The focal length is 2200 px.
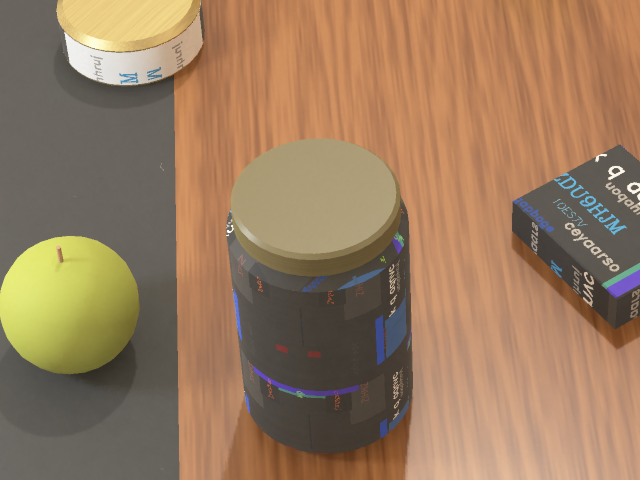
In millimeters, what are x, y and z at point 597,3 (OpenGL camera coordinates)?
(166, 142, -1317)

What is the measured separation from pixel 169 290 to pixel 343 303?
7.50 inches

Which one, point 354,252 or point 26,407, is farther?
point 26,407

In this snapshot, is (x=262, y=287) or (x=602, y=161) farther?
(x=602, y=161)

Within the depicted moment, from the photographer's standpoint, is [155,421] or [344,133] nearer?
[155,421]

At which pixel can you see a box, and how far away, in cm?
(590, 231), 115.4 cm

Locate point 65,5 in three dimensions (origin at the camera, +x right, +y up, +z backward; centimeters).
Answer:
(-14.9, 13.7, -128.5)

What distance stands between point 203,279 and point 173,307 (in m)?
0.024

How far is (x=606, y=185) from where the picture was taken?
117.7 centimetres

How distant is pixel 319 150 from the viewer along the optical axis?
3.390 feet

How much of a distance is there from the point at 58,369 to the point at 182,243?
0.396ft

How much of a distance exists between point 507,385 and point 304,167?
6.87 inches

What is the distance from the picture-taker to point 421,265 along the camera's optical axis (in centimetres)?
117.7

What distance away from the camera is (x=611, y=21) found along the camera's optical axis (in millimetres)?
1305

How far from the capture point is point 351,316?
101.4 centimetres

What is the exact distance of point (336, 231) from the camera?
99.6cm

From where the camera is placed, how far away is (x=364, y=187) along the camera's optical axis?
3.330 ft

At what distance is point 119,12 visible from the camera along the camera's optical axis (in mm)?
1278
